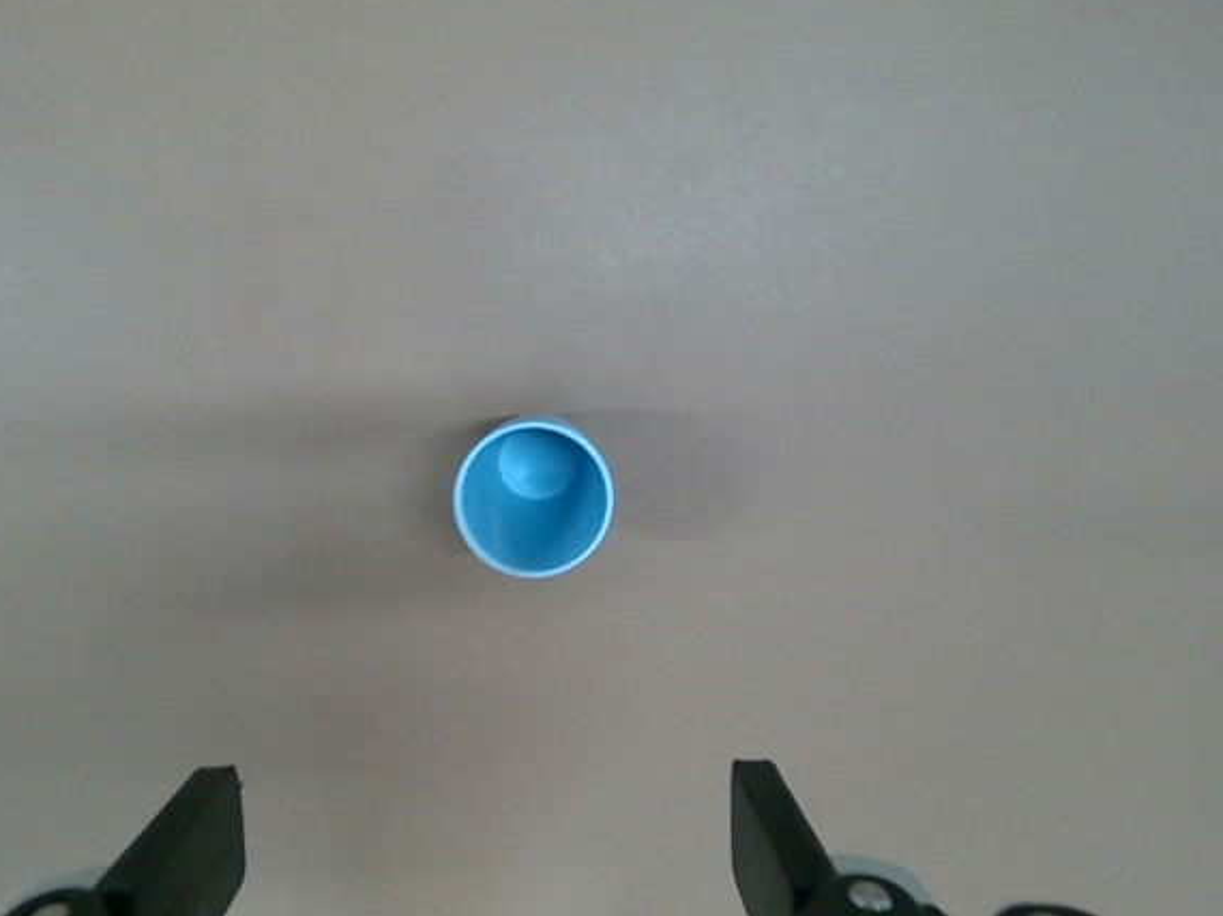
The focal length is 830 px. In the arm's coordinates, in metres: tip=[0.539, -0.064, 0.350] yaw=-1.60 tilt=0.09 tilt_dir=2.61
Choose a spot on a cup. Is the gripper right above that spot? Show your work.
Cup: at (533, 483)
Spot straight below the gripper: (541, 466)
Offset right in the image ≈ -0.005 m
Offset up in the image ≈ -0.010 m
Image right, in the arm's axes = (cos(yaw), sin(yaw)) = (cos(-1.60), sin(-1.60)) = (-0.029, -1.000)
Image up, in the arm's axes = (-sin(yaw), cos(yaw)) = (1.000, -0.029)
Move = offset right × image right + offset up × image up = -0.005 × (-0.029, -1.000) + (-0.010) × (1.000, -0.029) = (-0.010, 0.005) m
New position = tip + move = (0.539, -0.064) + (-0.010, 0.005) = (0.529, -0.059) m
Distance to move = √((-0.010)² + 0.005²) = 0.011 m
Lined up (within 0.02 m)? 0.011 < 0.02, so yes
